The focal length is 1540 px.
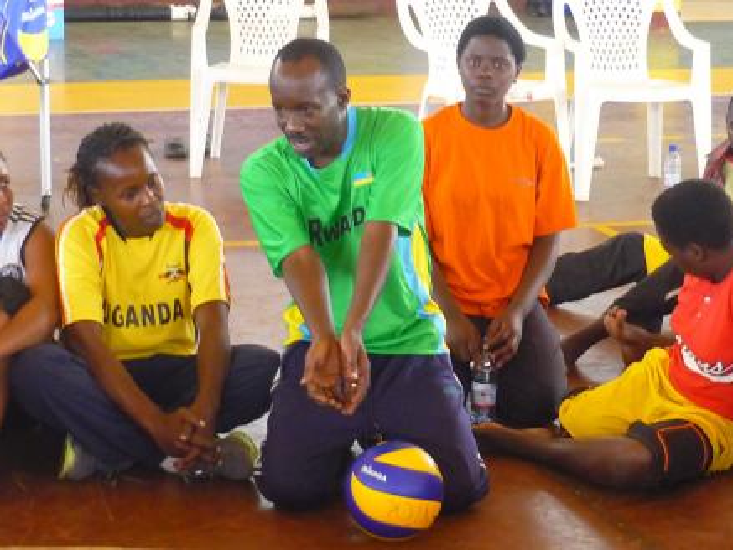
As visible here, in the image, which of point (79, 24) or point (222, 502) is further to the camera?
point (79, 24)

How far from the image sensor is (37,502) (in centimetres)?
406

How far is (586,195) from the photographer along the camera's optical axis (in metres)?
7.67

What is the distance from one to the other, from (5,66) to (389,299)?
2865 millimetres

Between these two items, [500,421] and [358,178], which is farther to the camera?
[500,421]

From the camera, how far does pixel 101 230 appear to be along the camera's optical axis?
422cm

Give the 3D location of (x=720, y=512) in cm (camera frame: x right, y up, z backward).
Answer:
(92, -62, -397)

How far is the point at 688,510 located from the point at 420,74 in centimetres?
804

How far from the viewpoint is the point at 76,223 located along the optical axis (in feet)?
13.8

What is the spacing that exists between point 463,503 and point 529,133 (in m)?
1.29

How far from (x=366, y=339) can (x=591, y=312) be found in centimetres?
191

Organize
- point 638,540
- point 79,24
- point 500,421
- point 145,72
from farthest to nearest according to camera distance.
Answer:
point 79,24 > point 145,72 > point 500,421 > point 638,540

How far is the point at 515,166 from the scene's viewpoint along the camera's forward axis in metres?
4.65

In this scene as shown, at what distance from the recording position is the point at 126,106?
397 inches

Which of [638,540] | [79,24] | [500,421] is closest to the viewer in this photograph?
[638,540]

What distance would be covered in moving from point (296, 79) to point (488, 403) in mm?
1257

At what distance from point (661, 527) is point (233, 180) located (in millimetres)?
4537

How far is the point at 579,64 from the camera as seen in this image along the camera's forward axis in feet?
26.2

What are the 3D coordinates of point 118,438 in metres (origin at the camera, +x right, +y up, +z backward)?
(-0.66, -0.44, -4.13)

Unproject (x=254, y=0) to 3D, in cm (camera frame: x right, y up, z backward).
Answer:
(-64, 156, -878)

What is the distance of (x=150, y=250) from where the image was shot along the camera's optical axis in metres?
4.23

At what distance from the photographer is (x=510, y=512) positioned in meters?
3.98
